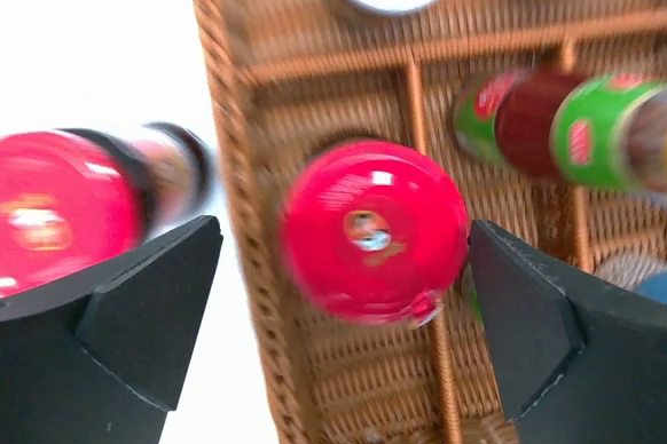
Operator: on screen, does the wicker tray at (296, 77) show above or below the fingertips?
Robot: above
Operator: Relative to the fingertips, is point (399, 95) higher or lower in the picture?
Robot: higher
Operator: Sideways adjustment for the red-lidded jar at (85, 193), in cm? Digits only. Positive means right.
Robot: -9.1
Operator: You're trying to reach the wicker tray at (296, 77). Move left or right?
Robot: left
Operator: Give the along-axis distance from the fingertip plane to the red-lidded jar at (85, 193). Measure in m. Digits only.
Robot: 0.013
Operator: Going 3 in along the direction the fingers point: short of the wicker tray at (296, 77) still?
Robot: yes
